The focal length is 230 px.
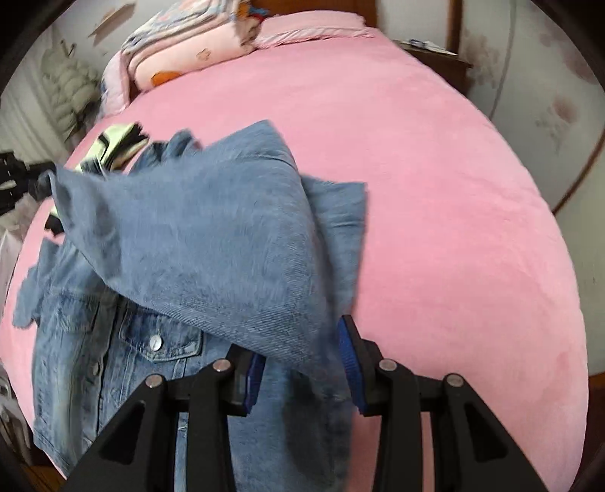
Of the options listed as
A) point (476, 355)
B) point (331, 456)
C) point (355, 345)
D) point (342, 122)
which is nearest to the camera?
point (355, 345)

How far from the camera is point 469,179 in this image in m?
0.249

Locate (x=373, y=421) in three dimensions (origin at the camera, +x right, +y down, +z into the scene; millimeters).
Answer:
(57, 128, 145)

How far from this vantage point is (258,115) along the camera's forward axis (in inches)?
15.02

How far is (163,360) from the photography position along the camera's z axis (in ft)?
0.620

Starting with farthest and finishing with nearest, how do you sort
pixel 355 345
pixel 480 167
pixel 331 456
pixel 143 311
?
1. pixel 480 167
2. pixel 143 311
3. pixel 331 456
4. pixel 355 345

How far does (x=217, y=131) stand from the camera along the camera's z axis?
0.377m

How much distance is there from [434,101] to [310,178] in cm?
39.3

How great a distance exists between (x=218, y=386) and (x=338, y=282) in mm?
147

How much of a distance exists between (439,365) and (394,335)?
0.051 m

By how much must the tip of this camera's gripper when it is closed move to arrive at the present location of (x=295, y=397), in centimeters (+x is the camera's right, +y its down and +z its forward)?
(-0.6, 6.6, 2.3)

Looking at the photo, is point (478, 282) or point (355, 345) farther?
point (478, 282)

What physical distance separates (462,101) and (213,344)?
27.40 inches

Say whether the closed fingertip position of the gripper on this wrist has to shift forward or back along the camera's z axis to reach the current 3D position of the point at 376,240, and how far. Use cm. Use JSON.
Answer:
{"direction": "forward", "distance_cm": 9.6}

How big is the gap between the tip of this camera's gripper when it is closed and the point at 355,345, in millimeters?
44

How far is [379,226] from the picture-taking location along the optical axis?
0.760ft

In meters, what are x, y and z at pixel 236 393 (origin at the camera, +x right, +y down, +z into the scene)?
(-0.022, 0.045, 0.066)

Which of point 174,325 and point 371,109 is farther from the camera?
point 371,109

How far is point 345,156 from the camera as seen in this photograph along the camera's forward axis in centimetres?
29.1

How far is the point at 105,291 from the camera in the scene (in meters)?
0.222

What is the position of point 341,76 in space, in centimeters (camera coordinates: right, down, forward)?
(10.0, -47.2, 44.8)

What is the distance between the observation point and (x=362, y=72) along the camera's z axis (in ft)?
1.510

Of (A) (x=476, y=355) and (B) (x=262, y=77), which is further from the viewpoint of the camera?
(B) (x=262, y=77)

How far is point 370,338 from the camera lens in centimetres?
18.2

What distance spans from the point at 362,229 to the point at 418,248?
6.2 centimetres

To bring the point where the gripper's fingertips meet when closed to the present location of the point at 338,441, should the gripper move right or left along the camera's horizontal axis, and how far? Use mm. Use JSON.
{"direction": "right", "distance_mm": 26}

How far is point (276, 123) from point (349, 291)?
0.326 metres
